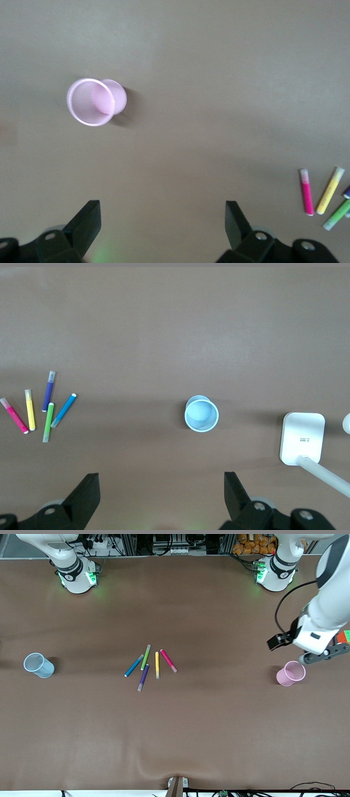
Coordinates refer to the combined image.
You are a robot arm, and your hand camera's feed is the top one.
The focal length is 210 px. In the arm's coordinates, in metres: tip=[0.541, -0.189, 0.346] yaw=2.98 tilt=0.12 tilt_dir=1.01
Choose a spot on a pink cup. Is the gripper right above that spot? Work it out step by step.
Pink cup: pixel (96, 102)
Where the gripper would land: (179, 130)
Offset right in the image ~ -0.189 m
Offset up in the image ~ 0.072 m
Image right, in the arm's axes = (cos(yaw), sin(yaw)) = (cos(2.98), sin(2.98)) = (-0.987, 0.161)
Image up, in the arm's axes = (-sin(yaw), cos(yaw)) = (-0.161, -0.987)
Move = offset right * image right + offset up * image up = -0.189 * (-0.987, 0.161) + 0.072 * (-0.161, -0.987) = (0.175, -0.101) m
New position = tip + move = (0.541, -0.189) + (0.175, -0.101) = (0.716, -0.290) m
Distance to move = sqrt(0.175**2 + (-0.101)**2) = 0.202 m
Lined up (within 0.02 m)? 0.202 >= 0.02, so no
